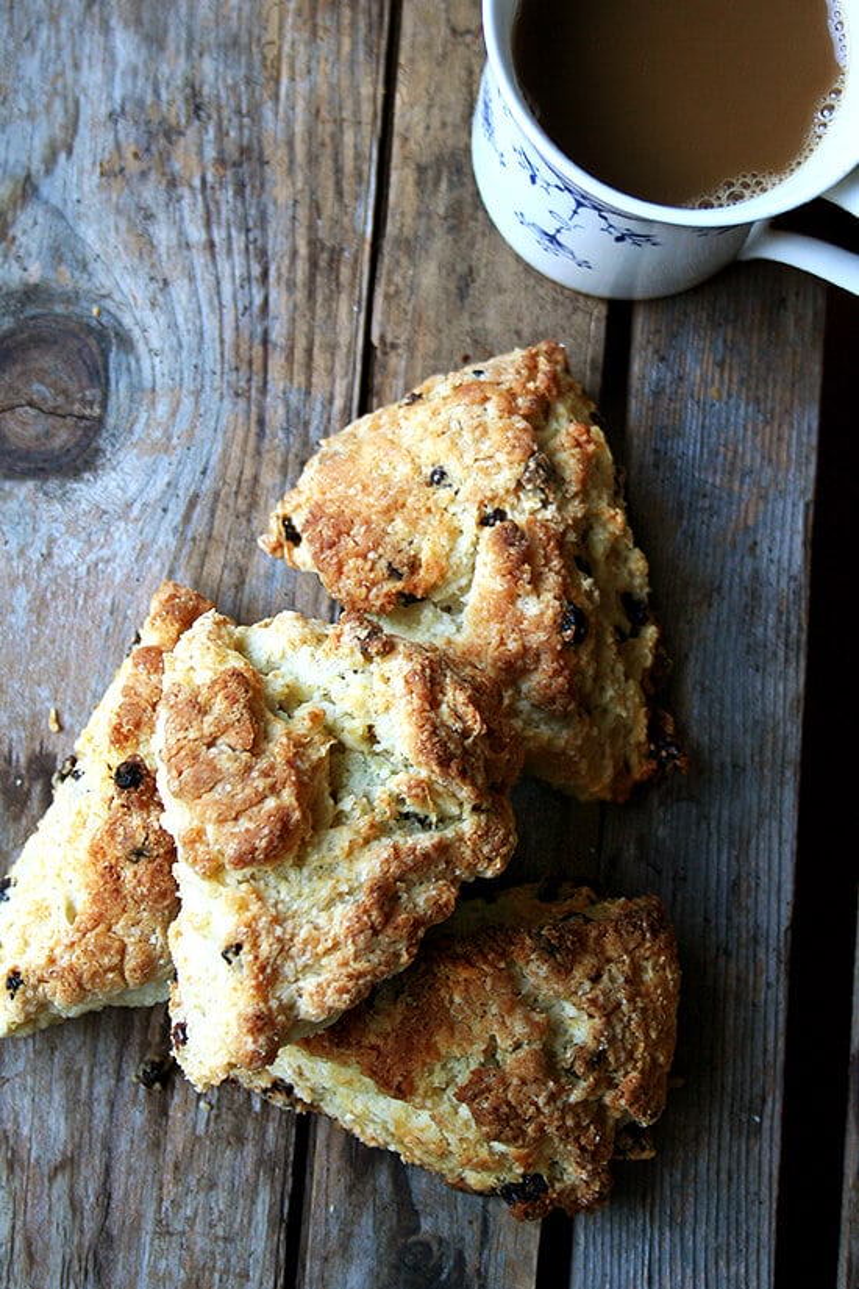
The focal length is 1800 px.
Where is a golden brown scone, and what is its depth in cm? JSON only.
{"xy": [316, 822], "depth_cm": 38.9}
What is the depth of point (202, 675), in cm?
39.5
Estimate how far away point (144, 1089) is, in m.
0.460
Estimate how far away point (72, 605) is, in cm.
47.4
